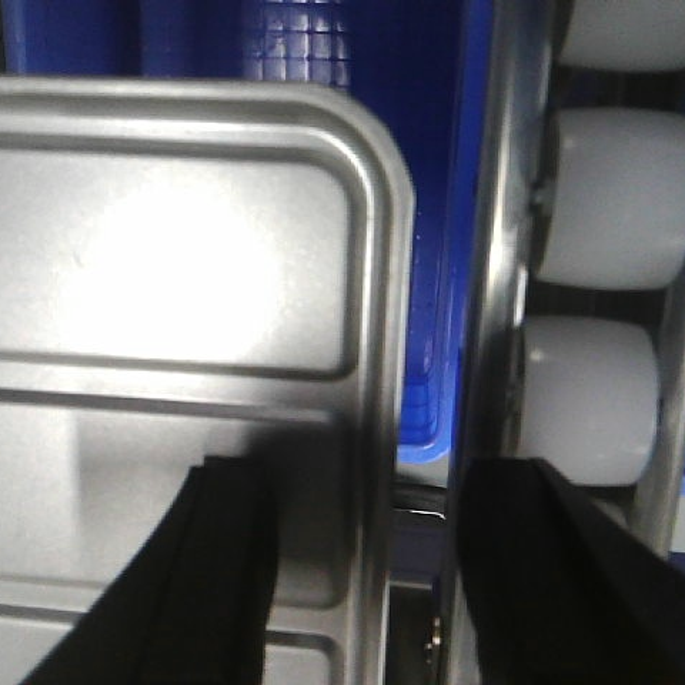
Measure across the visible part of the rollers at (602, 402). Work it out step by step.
Real size ≈ 2.3 cm
Opposite edges: (523, 398), (657, 405)
Apparent size = √((657 − 523)² + (405 − 398)²) = 134 px
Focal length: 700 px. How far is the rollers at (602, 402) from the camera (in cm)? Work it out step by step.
Distance from the camera = focal length × real size / apparent size = 700 × 2.3 / 134 = 12.0 cm
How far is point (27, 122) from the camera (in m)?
0.11
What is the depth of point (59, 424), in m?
0.13
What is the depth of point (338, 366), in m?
0.12
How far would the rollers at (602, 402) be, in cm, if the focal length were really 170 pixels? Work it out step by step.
Distance from the camera = focal length × real size / apparent size = 170 × 2.3 / 134 = 2.9 cm
